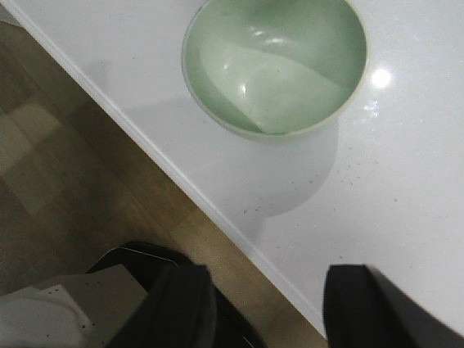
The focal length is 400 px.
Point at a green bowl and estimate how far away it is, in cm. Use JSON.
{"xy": [272, 67], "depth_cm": 33.5}
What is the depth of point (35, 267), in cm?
120.1
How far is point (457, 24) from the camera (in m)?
0.35
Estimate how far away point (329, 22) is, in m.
0.31
